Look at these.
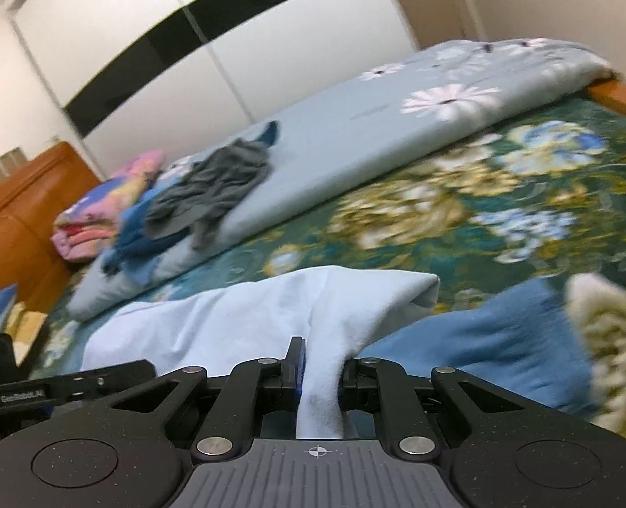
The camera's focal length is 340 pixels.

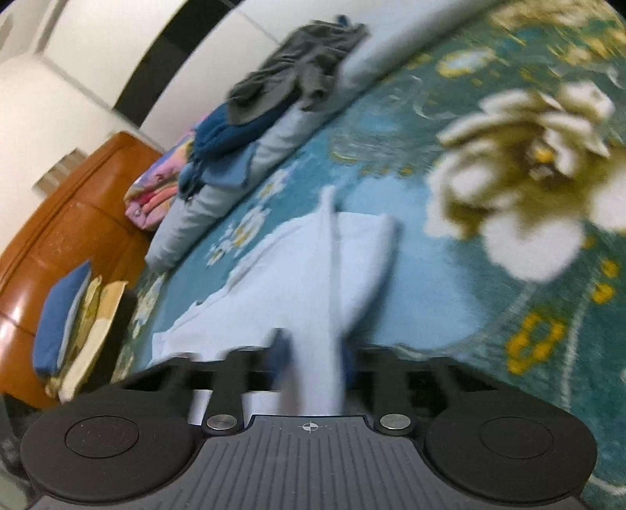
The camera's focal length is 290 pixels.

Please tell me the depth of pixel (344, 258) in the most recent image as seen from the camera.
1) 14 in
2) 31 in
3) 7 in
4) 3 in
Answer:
3)
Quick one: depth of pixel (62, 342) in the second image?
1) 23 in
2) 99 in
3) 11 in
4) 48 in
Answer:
1)
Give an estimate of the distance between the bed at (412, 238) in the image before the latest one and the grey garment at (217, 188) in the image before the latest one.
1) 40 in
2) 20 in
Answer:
2)
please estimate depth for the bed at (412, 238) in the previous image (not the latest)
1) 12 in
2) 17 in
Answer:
2)
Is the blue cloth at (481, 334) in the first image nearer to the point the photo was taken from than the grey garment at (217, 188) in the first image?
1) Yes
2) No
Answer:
1)
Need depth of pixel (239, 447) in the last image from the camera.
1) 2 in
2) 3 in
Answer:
1)
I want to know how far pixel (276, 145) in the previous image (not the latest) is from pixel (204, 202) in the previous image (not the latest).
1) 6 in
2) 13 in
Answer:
2)
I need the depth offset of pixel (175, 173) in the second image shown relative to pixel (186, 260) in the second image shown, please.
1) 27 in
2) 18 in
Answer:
2)
